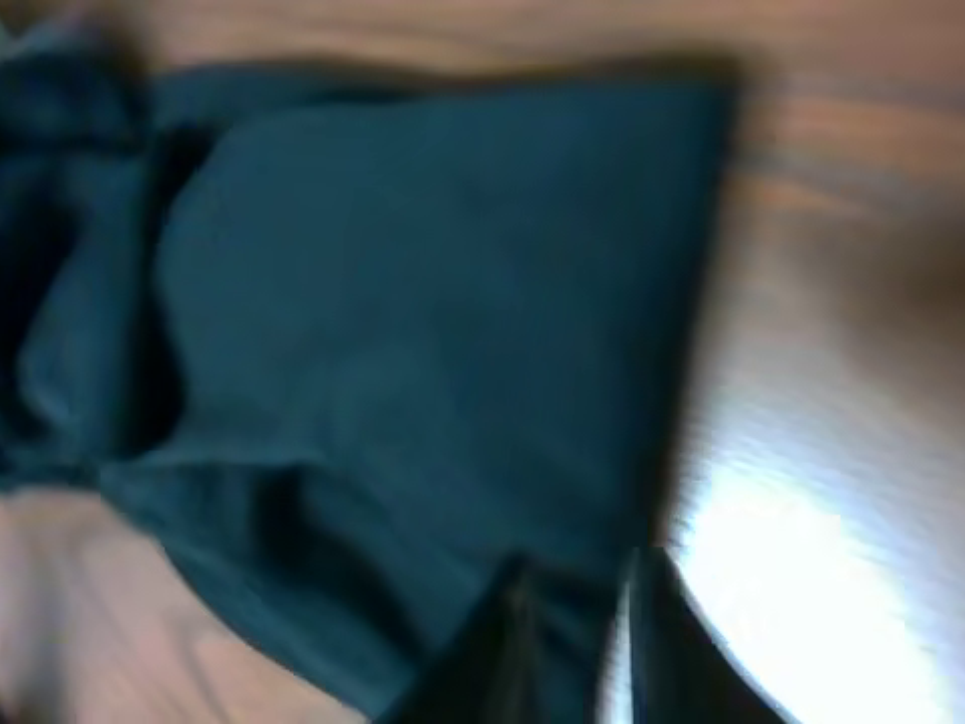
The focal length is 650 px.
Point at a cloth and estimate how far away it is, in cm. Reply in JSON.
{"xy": [316, 284], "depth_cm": 22.2}
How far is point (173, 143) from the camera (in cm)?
27.1
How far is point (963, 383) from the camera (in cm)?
13.2
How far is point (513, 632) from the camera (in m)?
0.068
